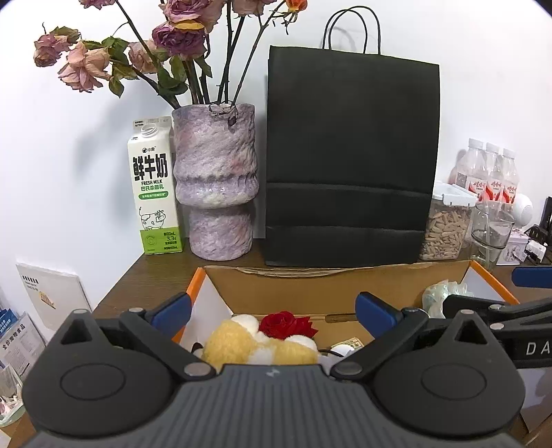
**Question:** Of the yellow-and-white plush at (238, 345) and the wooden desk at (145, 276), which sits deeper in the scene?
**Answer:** the wooden desk

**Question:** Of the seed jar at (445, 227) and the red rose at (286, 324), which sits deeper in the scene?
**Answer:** the seed jar

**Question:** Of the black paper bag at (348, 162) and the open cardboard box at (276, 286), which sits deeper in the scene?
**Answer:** the black paper bag

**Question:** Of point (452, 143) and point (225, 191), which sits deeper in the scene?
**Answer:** point (452, 143)

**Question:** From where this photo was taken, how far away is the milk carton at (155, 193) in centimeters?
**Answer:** approx. 38.7 cm

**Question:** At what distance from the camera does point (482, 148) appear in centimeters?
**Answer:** approx. 36.8 cm

